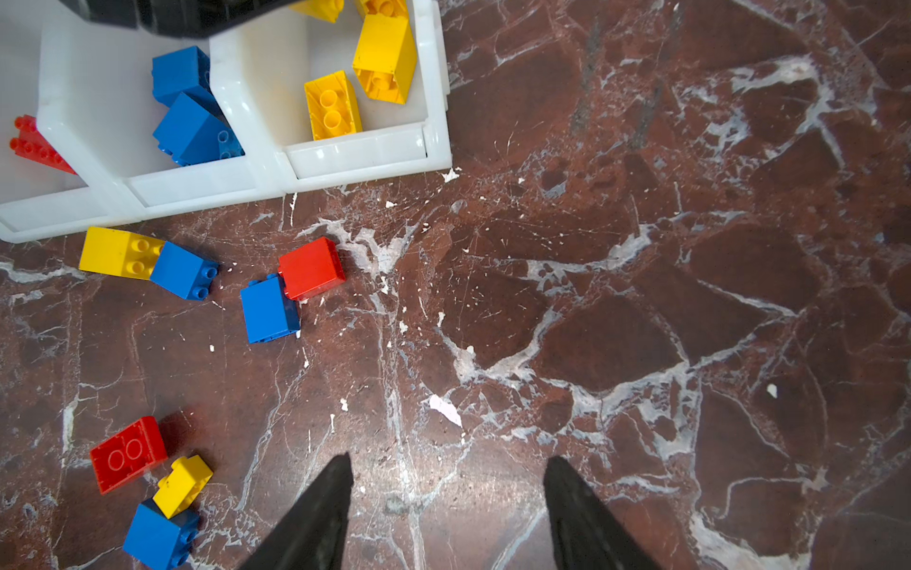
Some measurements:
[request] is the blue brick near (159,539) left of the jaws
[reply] yep
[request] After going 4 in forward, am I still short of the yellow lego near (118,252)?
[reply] yep
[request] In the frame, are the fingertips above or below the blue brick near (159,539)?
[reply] above
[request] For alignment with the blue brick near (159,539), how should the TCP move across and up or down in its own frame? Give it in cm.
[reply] 19.9 to the left, then 16.3 down
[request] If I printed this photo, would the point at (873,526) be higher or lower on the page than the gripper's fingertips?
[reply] lower
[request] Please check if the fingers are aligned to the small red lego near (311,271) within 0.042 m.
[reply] nope
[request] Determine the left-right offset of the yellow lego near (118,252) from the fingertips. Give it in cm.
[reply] 23.9 to the left
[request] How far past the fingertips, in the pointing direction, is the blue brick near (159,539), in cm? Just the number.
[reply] 6.7
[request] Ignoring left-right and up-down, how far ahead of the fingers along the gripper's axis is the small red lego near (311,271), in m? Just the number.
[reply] 0.150
